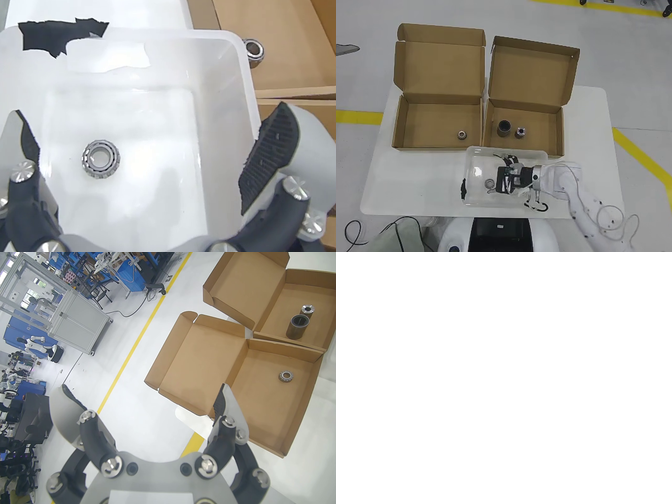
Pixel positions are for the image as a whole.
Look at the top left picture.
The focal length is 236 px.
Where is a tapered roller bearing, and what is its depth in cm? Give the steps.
Pixel: (102, 159)
Edge pixels: (92, 177), (109, 142)
Apparent span = √((109 − 92)² + (177 − 142)²) = 39 px
Real span ≈ 3.6 cm
Distance = focal length × real span ÷ apparent span = 236 × 3.6 ÷ 39 = 21.8 cm
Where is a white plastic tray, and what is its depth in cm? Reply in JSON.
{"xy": [117, 33], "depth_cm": 18.4}
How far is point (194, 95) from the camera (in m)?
0.271
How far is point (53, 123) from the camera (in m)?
0.248
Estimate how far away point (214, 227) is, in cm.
22.0
